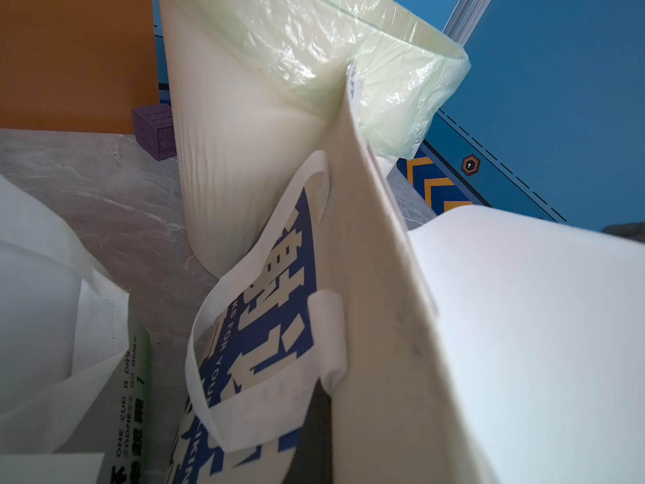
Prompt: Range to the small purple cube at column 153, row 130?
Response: About 16.4 inches

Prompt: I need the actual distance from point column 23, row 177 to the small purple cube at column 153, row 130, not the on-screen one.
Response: About 6.2 inches

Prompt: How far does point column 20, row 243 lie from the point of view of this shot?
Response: About 4.5 inches

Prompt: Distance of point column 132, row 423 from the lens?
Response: About 8.0 inches

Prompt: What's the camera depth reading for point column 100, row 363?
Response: About 6.0 inches

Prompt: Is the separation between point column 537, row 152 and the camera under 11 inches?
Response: Nope

